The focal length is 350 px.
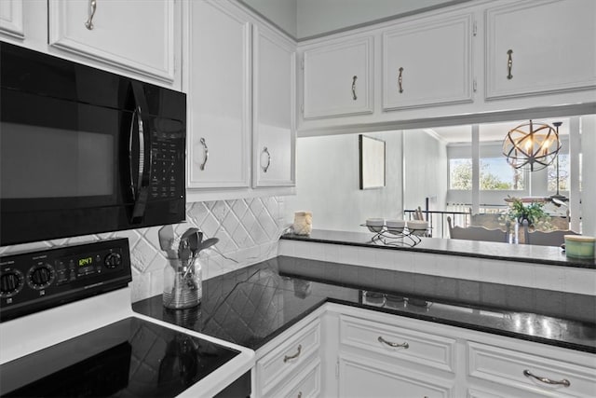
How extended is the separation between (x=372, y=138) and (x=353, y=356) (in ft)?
8.79

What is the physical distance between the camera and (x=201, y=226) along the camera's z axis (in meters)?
1.67

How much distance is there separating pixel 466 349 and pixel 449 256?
1.96 ft

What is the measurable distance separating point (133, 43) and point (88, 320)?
0.87 m

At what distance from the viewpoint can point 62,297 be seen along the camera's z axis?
1009 millimetres

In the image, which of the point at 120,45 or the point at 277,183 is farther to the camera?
the point at 277,183

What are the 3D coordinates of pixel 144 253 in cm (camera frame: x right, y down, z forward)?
(-64, 22, 143)

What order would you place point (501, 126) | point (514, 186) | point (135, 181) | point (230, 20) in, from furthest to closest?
point (514, 186), point (501, 126), point (230, 20), point (135, 181)

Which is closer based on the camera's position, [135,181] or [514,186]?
[135,181]

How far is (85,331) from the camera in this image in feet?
3.52

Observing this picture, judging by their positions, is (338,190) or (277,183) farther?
(338,190)

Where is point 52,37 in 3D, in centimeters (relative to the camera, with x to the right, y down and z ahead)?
(-60, -39, 84)

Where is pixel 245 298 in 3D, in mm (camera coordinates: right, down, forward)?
(-222, 421, 1458)

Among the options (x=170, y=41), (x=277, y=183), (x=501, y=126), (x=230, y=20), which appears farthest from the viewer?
(x=501, y=126)

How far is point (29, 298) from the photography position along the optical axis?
94cm

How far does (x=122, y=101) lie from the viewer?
0.94m

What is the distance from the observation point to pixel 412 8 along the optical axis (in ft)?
5.52

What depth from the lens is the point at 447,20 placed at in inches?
63.0

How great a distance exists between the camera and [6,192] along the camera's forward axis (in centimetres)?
72

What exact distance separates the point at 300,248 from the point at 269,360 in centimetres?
107

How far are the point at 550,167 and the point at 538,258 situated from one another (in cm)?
155

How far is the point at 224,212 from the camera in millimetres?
1804

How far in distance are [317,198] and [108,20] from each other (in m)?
1.91
